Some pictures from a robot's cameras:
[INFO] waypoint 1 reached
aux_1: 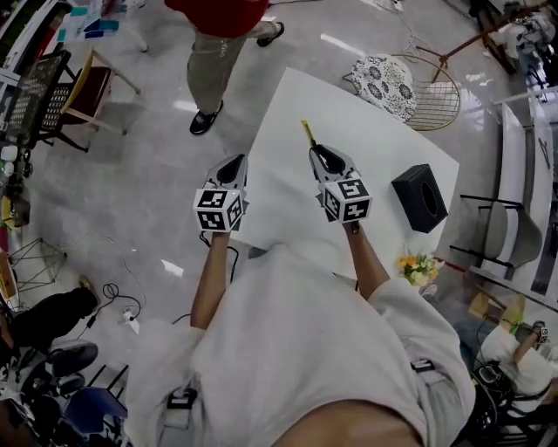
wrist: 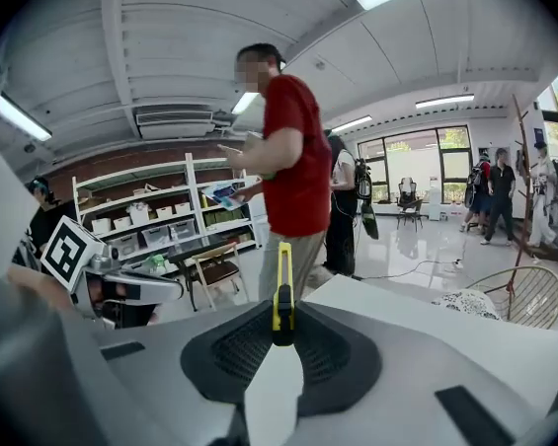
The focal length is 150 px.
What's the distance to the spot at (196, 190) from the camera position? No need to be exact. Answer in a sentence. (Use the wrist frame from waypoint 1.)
It's roughly 2.4 m from the lens.
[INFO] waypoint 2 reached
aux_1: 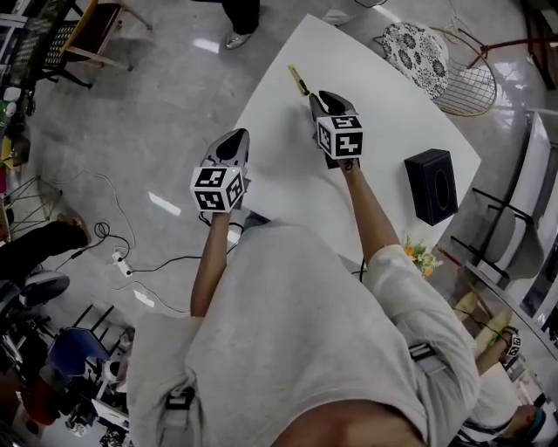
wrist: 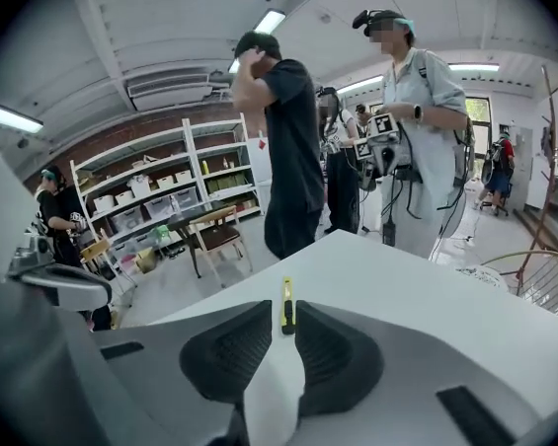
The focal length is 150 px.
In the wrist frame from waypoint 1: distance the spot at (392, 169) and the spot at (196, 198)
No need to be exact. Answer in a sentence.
They're about 5.3 m apart.
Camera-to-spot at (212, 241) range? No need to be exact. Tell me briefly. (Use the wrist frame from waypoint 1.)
Approximately 1.5 m.
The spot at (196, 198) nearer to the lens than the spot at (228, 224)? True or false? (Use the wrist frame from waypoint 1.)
true
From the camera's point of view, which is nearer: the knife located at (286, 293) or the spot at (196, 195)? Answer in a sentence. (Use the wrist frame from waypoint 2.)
That would be the knife located at (286, 293).
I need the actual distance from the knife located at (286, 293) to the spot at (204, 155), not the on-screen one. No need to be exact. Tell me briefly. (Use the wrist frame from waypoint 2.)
About 3.2 m.
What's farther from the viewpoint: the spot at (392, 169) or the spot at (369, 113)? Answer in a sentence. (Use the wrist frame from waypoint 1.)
I think the spot at (392, 169).
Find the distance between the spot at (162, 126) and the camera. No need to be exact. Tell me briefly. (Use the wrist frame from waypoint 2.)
Depth: 2.2 m.
